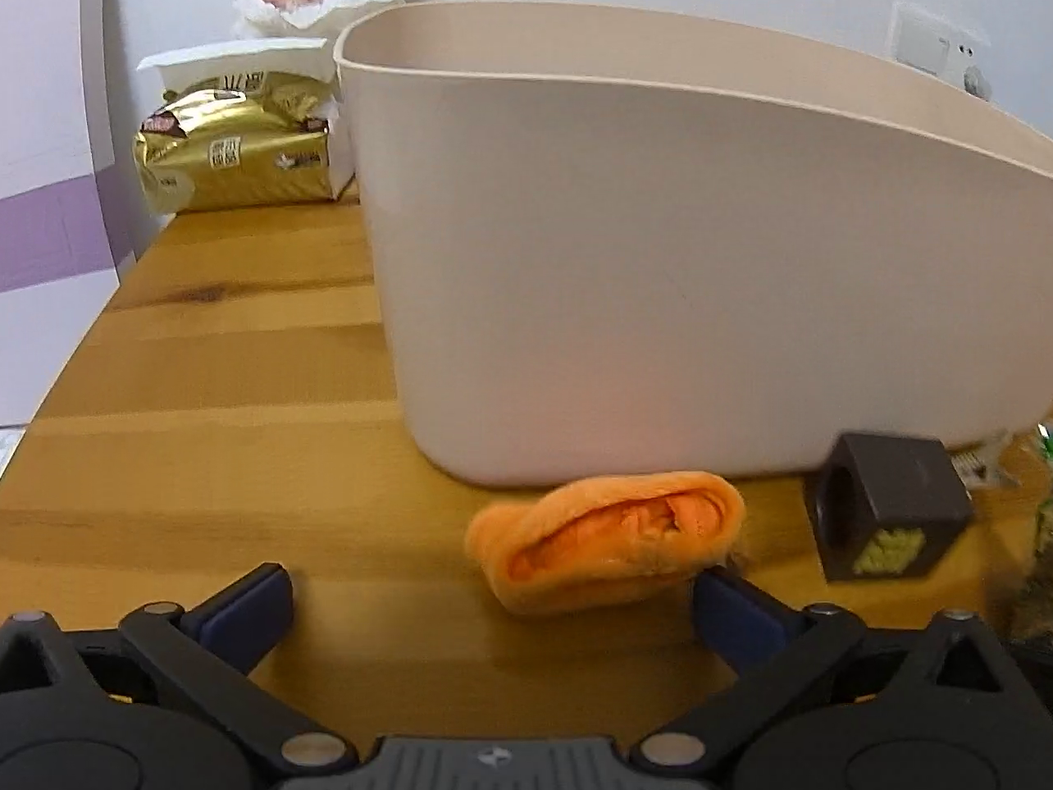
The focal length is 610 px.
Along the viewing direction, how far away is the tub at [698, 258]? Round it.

About 4 inches

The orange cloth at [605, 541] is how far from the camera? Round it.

About 5 inches

